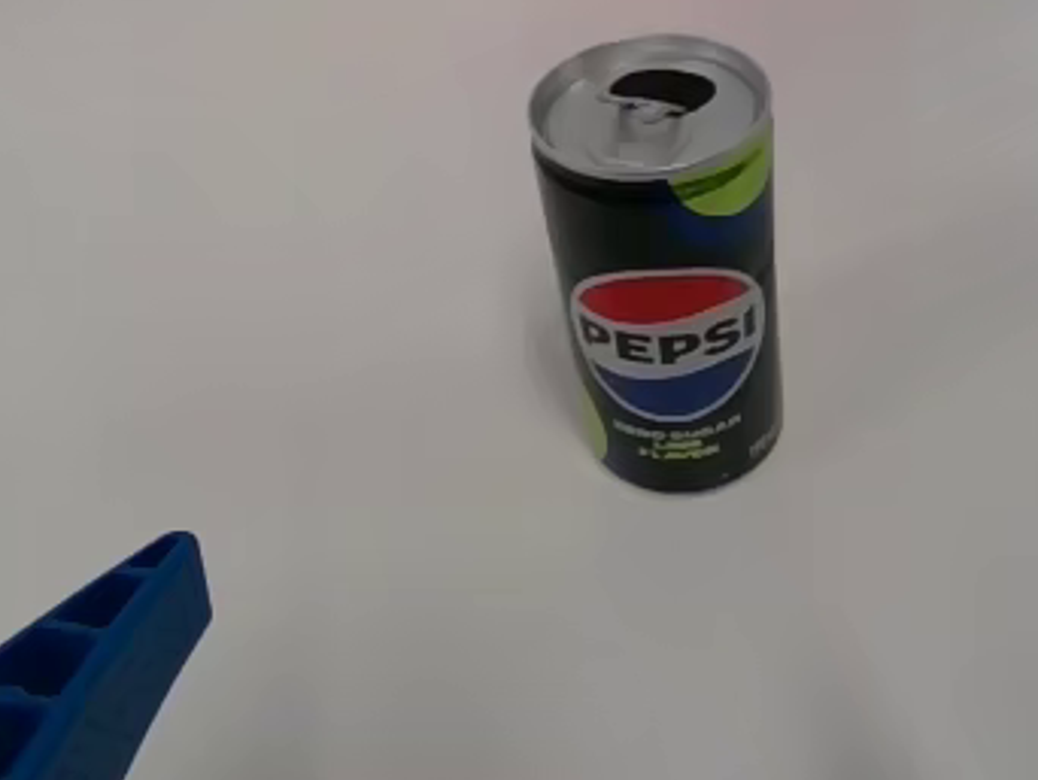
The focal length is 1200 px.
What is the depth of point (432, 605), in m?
0.281
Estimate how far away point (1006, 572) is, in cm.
27.4
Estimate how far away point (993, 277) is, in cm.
34.9
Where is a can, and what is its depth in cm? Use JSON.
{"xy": [660, 268], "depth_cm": 25.0}
